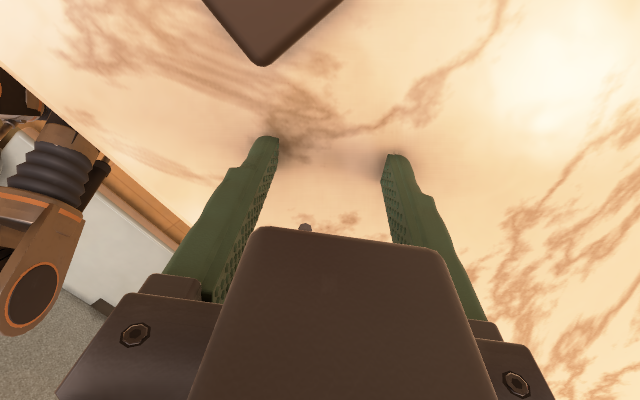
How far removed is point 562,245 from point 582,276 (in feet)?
0.106

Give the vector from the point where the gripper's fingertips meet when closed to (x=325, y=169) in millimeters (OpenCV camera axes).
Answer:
(-3, 4, 3)

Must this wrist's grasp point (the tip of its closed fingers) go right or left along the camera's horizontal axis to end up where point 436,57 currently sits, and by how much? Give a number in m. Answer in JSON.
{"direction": "right", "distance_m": 0.044}

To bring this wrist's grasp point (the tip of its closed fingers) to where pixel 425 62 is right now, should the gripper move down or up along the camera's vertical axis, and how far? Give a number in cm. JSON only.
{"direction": "up", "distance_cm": 3.9}

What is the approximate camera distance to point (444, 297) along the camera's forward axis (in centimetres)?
4.3

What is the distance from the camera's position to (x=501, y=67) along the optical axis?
13.9 centimetres

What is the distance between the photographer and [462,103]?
0.148 m

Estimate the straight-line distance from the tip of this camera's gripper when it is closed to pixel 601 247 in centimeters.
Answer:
16.6

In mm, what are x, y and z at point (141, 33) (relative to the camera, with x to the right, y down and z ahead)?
(-77, -72, 140)

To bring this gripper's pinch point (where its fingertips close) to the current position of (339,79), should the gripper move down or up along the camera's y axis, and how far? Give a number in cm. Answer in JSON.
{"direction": "up", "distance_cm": 3.4}

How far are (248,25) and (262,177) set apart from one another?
5.6cm

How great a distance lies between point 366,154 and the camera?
0.540 feet

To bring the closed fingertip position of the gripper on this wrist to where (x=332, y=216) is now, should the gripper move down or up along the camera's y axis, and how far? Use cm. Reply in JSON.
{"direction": "down", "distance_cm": 3.0}

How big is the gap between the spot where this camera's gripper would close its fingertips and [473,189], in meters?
0.077

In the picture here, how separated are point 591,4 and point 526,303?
0.571ft

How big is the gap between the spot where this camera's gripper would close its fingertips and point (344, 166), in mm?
8

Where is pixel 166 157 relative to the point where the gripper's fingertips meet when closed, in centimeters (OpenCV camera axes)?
(-8.7, -0.2, 0.5)

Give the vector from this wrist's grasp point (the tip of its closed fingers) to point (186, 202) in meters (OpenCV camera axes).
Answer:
(-0.083, 0.022, 0.020)

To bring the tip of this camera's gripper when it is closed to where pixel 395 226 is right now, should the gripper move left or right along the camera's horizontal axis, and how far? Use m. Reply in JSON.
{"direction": "right", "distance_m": 0.024}

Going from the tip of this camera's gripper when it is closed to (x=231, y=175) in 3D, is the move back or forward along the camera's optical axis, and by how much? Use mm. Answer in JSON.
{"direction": "back", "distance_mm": 43}
